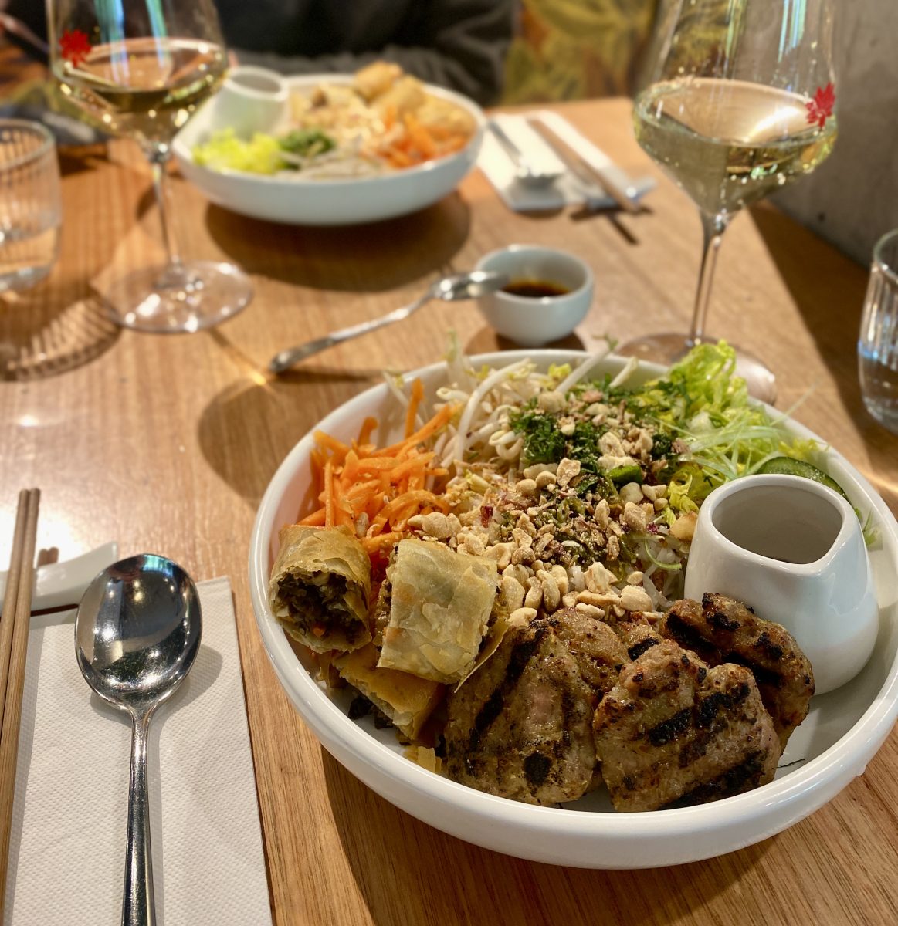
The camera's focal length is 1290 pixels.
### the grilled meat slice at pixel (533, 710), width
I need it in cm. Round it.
5

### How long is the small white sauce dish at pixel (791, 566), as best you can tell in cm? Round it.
8

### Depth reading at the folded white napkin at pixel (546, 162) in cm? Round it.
87

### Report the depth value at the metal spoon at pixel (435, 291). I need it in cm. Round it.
70

